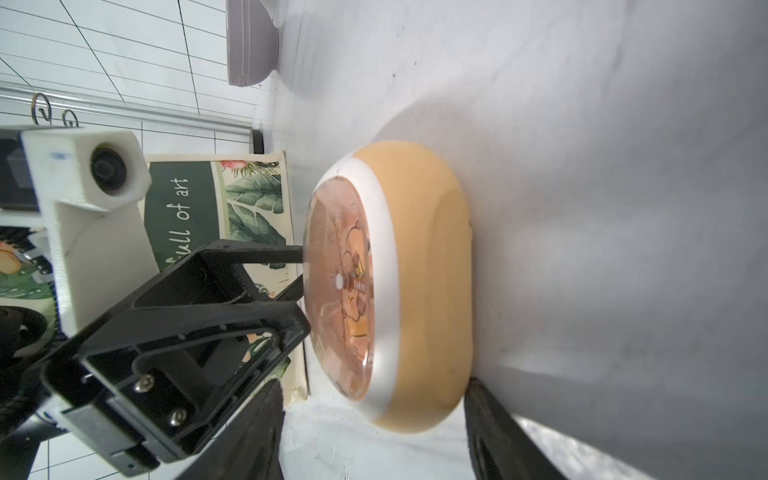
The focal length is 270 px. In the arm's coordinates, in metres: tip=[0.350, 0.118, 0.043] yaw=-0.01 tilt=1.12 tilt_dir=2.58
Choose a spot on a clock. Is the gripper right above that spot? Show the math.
Clock: pixel (399, 283)
Where the gripper would land: (376, 392)
Gap right in the picture: about 0.018 m
Gap up in the picture: about 0.038 m
Picture right, in the arm's axes = (cos(yaw), sin(yaw)) = (cos(-0.01), sin(-0.01)) = (1.000, -0.010)
Picture up, in the arm's axes = (-sin(yaw), cos(yaw)) = (0.010, 1.000)
Move = gap right * picture right + gap up * picture up = 0.018 * (1.000, -0.010) + 0.038 * (0.010, 1.000) = (0.018, 0.038) m
Goal = tip + move = (0.350, 0.118) + (0.018, 0.038) = (0.368, 0.156) m
Length of the move = sqrt(0.018^2 + 0.038^2) = 0.042 m
Lined up (within 0.02 m)? 0.042 >= 0.02, so no
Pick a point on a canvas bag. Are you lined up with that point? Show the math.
Canvas bag: pixel (249, 199)
Where the gripper would land: (376, 392)
Gap right in the picture: about -0.283 m
Gap up in the picture: about 0.103 m
Picture right, in the arm's axes = (cos(yaw), sin(yaw)) = (cos(-0.01), sin(-0.01)) = (1.000, -0.010)
Picture up, in the arm's axes = (-sin(yaw), cos(yaw)) = (0.010, 1.000)
Move = gap right * picture right + gap up * picture up = -0.283 * (1.000, -0.010) + 0.103 * (0.010, 1.000) = (-0.282, 0.106) m
Goal = tip + move = (0.350, 0.118) + (-0.282, 0.106) = (0.068, 0.224) m
Length of the move = sqrt((-0.282)^2 + 0.106^2) = 0.301 m
Lined up (within 0.02 m)? 0.301 >= 0.02, so no
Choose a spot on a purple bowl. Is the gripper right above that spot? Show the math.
Purple bowl: pixel (249, 41)
Where the gripper would land: (376, 392)
Gap right in the picture: about -0.299 m
Gap up in the picture: about 0.299 m
Picture right, in the arm's axes = (cos(yaw), sin(yaw)) = (cos(-0.01), sin(-0.01)) = (1.000, -0.010)
Picture up, in the arm's axes = (-sin(yaw), cos(yaw)) = (0.010, 1.000)
Move = gap right * picture right + gap up * picture up = -0.299 * (1.000, -0.010) + 0.299 * (0.010, 1.000) = (-0.296, 0.302) m
Goal = tip + move = (0.350, 0.118) + (-0.296, 0.302) = (0.054, 0.420) m
Length of the move = sqrt((-0.296)^2 + 0.302^2) = 0.423 m
Lined up (within 0.02 m)? 0.423 >= 0.02, so no
